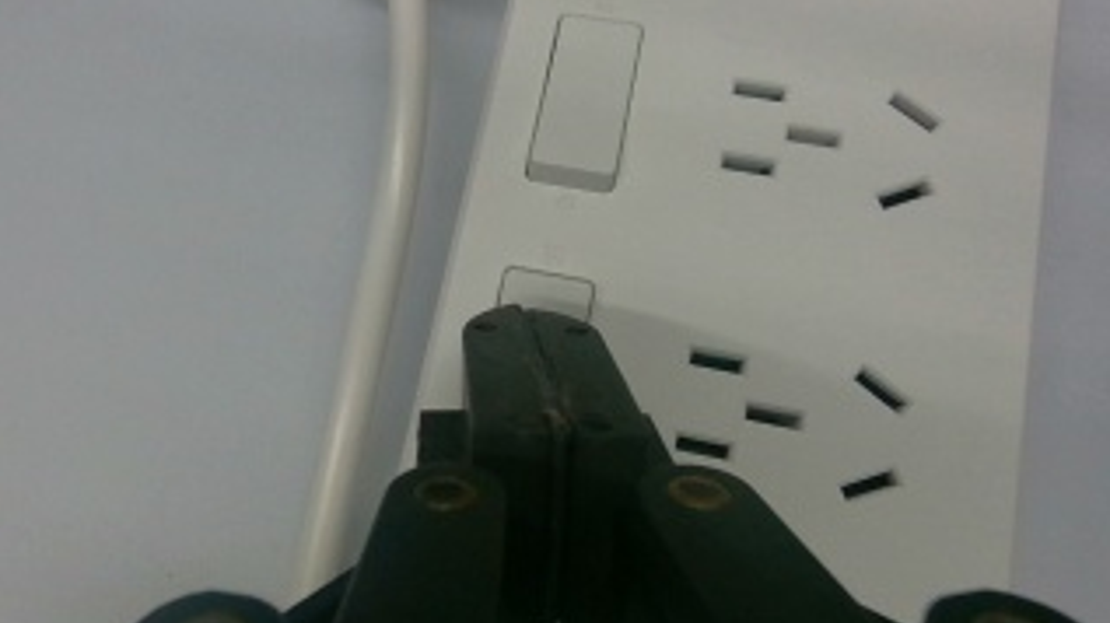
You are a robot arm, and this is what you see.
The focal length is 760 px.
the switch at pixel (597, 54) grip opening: 1.3 cm
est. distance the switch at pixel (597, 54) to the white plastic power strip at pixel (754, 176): 3.2 cm
